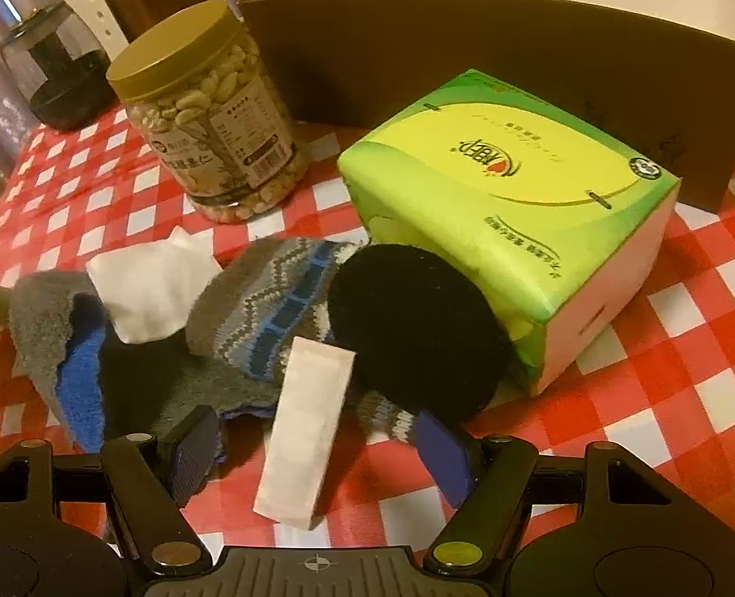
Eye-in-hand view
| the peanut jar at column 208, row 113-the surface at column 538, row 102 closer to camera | The surface at column 538, row 102. |
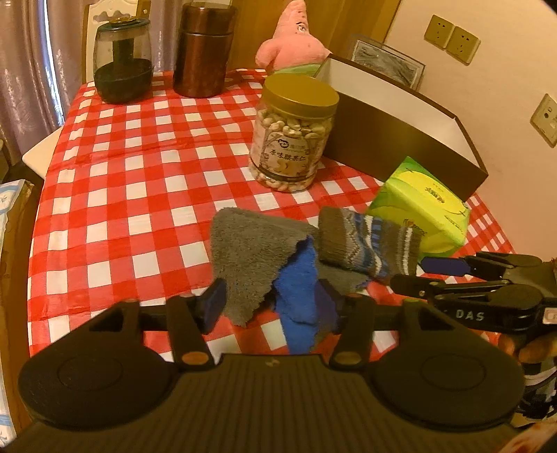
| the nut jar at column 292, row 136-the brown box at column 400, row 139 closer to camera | The nut jar. |
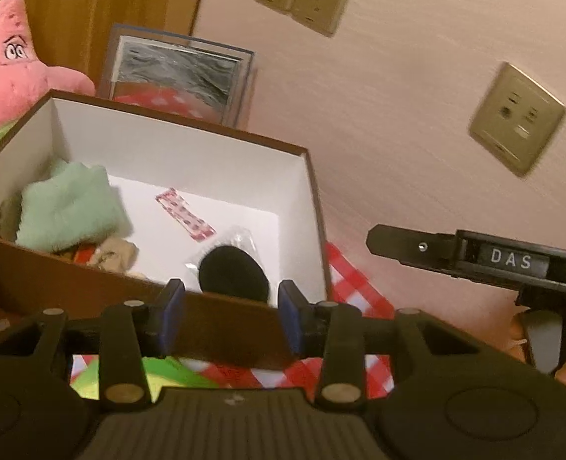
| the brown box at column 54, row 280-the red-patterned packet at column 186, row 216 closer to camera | The brown box. |
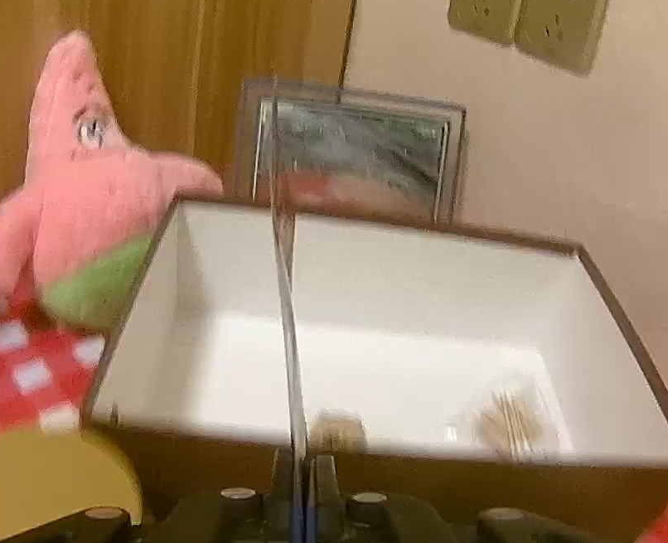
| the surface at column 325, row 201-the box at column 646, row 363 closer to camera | The box at column 646, row 363. |
